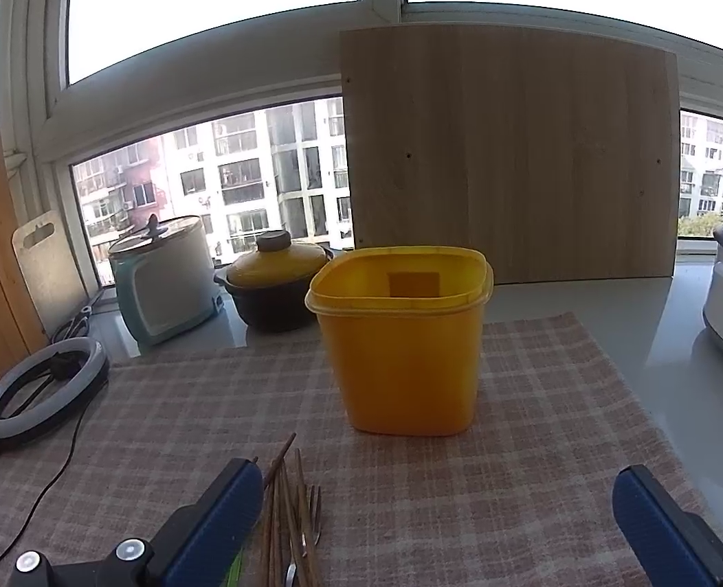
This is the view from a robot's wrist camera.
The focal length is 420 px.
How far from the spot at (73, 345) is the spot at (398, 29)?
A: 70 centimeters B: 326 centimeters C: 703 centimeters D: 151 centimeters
A
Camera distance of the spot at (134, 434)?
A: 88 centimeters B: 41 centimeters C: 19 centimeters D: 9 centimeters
B
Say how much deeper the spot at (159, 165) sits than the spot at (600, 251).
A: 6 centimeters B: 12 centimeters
B
